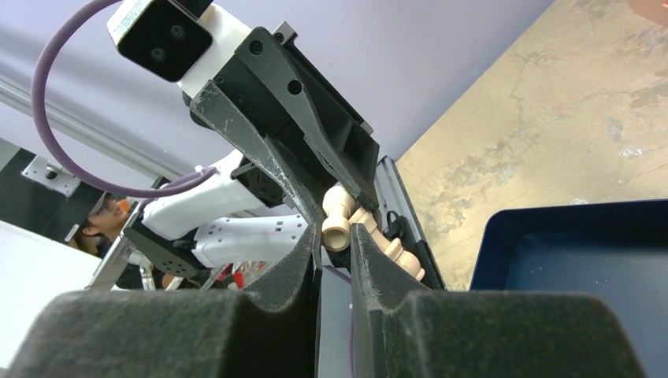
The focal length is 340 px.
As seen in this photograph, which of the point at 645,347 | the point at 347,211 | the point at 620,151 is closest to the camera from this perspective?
the point at 347,211

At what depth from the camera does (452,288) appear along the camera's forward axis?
43.4 cm

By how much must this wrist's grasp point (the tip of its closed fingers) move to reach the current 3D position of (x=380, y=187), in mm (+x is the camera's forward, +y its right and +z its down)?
(544, 83, -29)

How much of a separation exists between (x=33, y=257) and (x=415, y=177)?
311.8 cm

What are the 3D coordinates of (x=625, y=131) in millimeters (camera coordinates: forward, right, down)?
(354, 299, -67)

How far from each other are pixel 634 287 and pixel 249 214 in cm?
42.1

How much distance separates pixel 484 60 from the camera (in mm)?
616

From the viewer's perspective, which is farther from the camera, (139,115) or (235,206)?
(139,115)

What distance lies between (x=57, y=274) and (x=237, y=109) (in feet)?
10.36

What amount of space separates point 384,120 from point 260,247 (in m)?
0.36

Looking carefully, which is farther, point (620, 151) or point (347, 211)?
point (620, 151)

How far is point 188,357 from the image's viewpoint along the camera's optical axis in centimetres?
3.0

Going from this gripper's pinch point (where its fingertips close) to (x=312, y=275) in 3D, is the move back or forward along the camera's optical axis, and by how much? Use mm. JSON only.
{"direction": "back", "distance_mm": 58}

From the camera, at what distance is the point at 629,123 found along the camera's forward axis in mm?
354

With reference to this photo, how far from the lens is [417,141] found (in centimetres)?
67.4

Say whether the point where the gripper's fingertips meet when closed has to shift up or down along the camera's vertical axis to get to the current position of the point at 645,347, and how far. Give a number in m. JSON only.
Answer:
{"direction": "down", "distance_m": 0.101}

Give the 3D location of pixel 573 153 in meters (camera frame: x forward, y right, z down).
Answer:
(0.389, 0.267, -0.047)

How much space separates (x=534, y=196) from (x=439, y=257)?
147 mm

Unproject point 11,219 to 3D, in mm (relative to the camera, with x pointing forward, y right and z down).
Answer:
(917, -891, 67)

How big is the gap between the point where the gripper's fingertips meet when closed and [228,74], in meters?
0.12

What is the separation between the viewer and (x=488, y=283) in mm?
355

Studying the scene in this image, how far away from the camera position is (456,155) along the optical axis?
1.828ft

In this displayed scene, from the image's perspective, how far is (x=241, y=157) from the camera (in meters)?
0.36

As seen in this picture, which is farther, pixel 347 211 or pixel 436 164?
pixel 436 164

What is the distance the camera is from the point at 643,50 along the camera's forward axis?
1.254ft

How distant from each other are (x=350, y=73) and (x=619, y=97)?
0.40 meters

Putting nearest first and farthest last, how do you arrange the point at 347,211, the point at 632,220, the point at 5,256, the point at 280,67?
the point at 347,211 < the point at 280,67 < the point at 632,220 < the point at 5,256
